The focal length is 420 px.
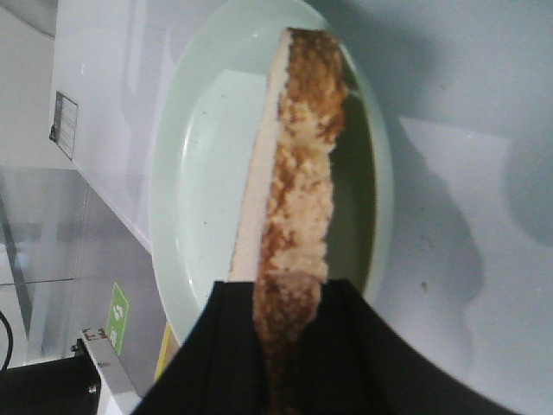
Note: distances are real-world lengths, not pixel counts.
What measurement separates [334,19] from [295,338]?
5.44 inches

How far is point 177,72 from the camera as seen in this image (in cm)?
24.6

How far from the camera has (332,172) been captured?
17.5 cm

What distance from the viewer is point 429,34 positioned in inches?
5.85

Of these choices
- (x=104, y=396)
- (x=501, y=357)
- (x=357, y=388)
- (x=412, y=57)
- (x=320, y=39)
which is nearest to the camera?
(x=357, y=388)

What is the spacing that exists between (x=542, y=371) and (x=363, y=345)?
0.068 m

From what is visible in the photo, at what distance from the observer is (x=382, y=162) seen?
149mm

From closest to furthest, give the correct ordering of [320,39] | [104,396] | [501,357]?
[320,39]
[501,357]
[104,396]

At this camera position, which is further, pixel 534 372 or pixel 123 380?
pixel 123 380

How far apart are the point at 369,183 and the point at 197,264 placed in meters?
0.140

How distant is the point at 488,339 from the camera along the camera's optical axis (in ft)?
0.434

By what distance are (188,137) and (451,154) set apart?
0.566 ft

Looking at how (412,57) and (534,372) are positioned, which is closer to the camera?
(534,372)

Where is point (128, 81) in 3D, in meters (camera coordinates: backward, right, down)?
(-0.383, -0.130, -0.104)

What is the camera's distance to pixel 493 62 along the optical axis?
13.3 centimetres

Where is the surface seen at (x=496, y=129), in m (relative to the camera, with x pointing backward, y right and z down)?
(-0.132, 0.068, -0.021)

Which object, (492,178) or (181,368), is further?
(492,178)

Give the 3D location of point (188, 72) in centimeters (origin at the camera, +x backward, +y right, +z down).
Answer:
(-24.7, -4.9, -7.3)

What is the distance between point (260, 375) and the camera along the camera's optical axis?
9.2cm

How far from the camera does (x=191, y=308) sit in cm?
25.5

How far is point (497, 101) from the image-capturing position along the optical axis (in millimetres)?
132

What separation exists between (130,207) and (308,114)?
30.5 cm
